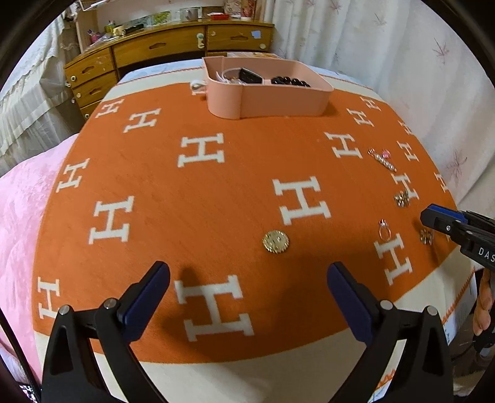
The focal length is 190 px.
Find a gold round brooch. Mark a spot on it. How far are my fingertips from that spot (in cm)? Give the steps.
Where the fingertips would meet: pixel (246, 259), depth ≈ 13.1 cm
Gold round brooch: pixel (275, 242), depth ≈ 14.2 cm
Ahead = object depth − fingertip depth = 14.2 − 13.1 = 1.1 cm
Right of the fingertips ≈ 2.3 cm
Down from the fingertips ≈ -1.0 cm
Total distance = √(ahead² + right² + down²) = √(1.1² + 2.3² + (-1.0)²) = 2.7 cm
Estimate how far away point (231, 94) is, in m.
0.18
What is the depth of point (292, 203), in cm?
16.2
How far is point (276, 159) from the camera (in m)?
0.19
